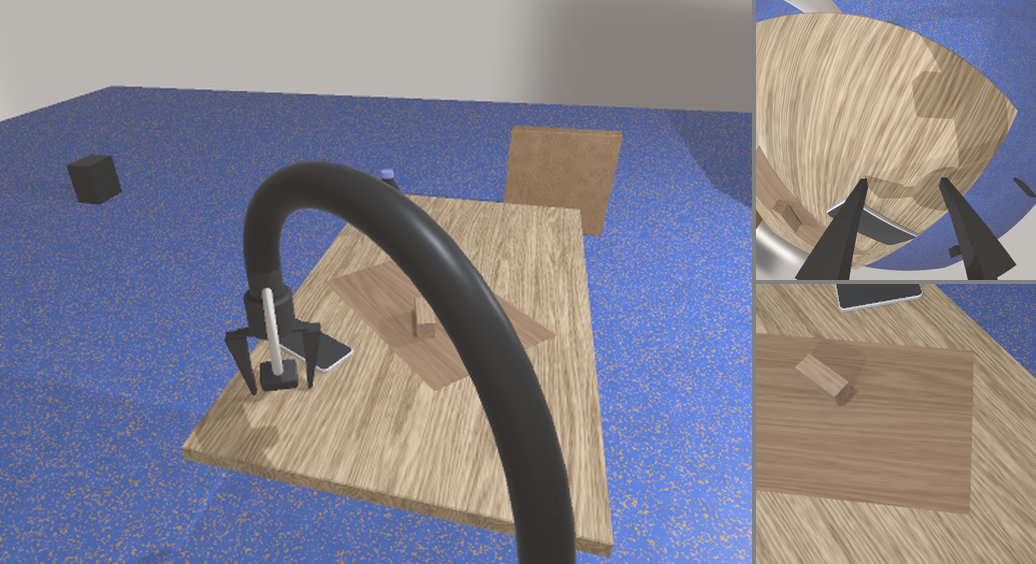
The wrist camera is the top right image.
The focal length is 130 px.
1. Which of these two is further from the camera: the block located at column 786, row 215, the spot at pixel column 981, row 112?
the block located at column 786, row 215
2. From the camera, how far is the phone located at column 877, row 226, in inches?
6.6 in
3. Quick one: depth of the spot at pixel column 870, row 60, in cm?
9.1 cm
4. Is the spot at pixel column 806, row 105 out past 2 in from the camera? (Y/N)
Y
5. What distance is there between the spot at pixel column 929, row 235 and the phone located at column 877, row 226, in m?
1.794 m
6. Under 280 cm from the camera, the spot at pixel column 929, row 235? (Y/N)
Y
